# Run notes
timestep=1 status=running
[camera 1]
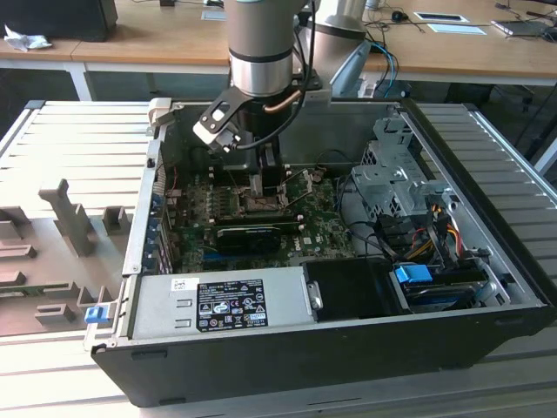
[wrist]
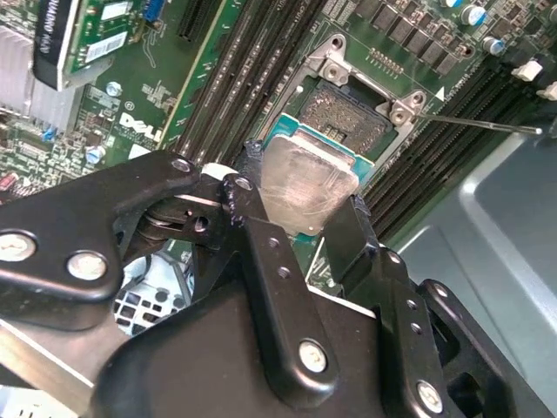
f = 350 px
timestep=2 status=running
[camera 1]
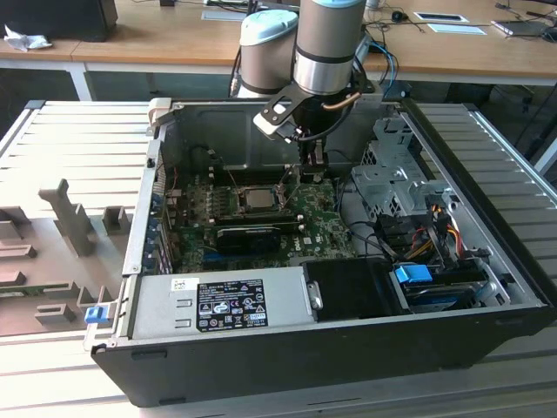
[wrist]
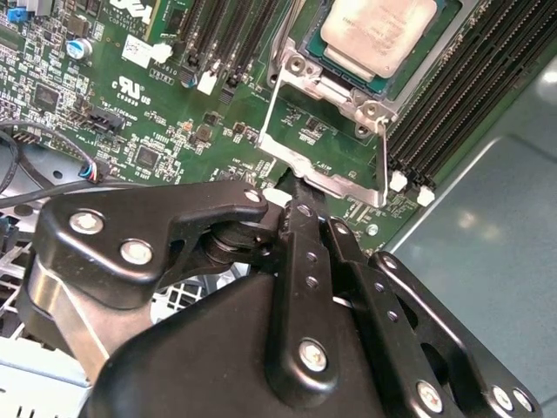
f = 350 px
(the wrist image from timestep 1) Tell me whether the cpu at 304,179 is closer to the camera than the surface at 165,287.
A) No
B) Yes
B)
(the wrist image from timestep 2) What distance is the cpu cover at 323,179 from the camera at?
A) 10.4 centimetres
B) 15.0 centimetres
B)
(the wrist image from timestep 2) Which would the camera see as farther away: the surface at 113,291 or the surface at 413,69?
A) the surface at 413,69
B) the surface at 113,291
A)
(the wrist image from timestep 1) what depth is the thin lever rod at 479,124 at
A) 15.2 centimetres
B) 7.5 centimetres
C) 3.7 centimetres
A)
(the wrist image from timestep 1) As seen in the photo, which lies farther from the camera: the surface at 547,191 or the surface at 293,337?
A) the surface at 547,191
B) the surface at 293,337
A)
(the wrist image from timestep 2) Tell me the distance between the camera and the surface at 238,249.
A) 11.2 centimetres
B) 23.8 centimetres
A)
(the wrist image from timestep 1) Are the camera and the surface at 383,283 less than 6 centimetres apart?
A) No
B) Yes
A)
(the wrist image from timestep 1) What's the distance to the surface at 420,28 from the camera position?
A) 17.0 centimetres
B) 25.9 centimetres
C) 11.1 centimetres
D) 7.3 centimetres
A)
